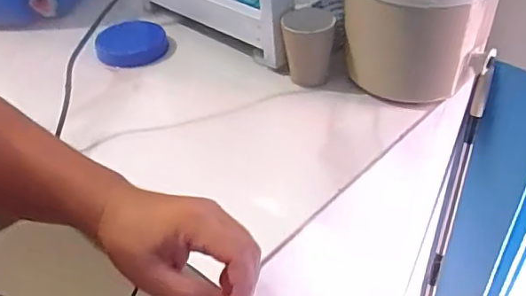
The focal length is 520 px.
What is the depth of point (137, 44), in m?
0.88
